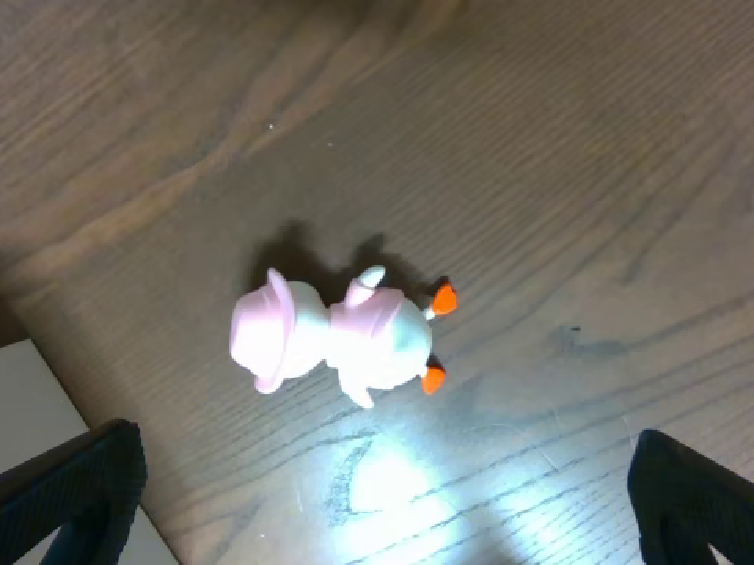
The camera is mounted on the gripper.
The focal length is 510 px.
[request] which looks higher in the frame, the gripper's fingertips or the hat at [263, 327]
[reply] the hat at [263, 327]
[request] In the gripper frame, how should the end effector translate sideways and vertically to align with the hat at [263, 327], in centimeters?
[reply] left 5.9 / down 5.6
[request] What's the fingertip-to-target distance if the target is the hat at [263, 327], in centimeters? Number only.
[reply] 17.0
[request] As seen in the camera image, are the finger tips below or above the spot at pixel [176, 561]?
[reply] above
